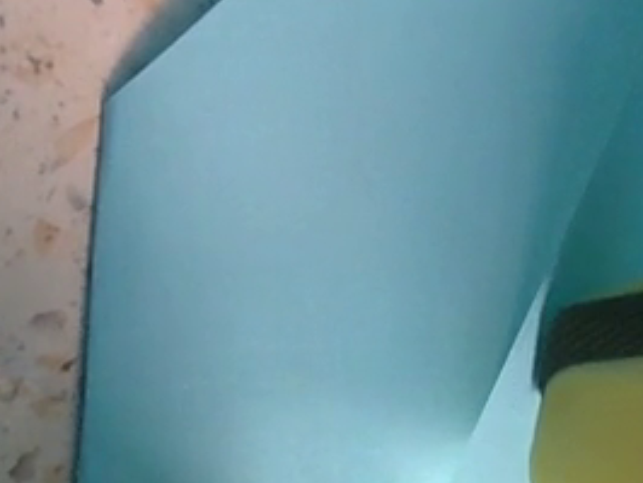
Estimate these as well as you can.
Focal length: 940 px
The estimated depth of the spot at (598, 37) from the camera is 133 mm.
The estimated depth of the spot at (525, 293) from the camera is 131 mm.
The estimated depth of the spot at (165, 218) from the camera is 84 mm.
The estimated depth of the spot at (73, 233) from the camera is 77 mm.
